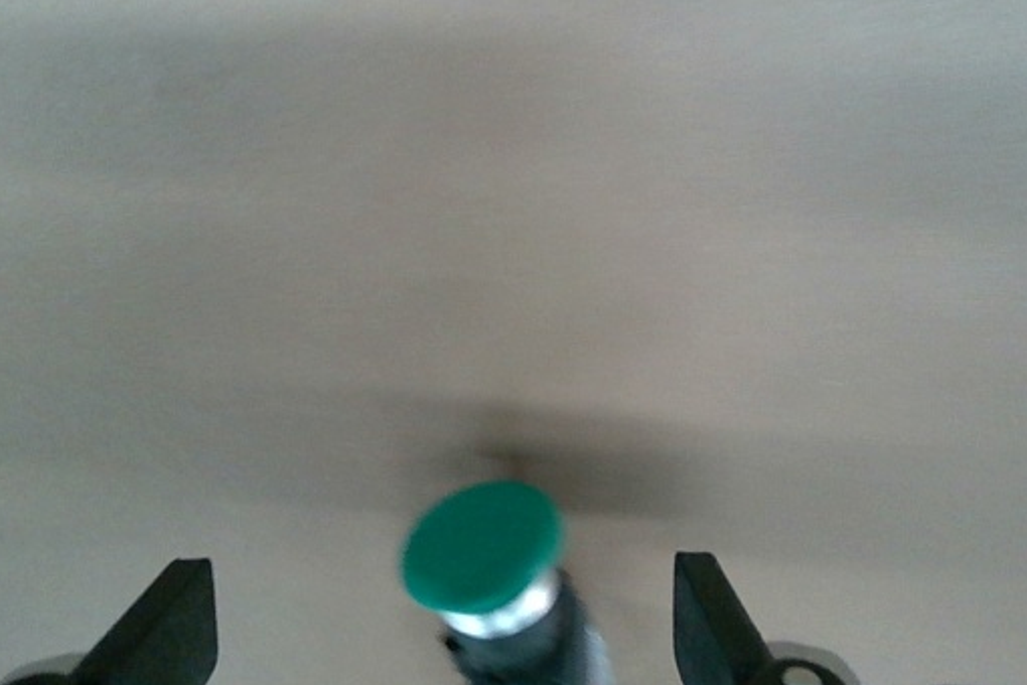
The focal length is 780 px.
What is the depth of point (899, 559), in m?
0.198
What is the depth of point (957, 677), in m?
0.209
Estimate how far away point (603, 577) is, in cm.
21.0
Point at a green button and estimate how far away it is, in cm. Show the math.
Pixel: (480, 546)
Edges: (419, 601), (543, 492)
Size in the image = √((543 - 419)² + (601 - 492)²) = 165 px
Real size ≈ 3.7 cm
Depth = focal length · real size / size in the image = 780 · 3.7 / 165 = 17.5 cm
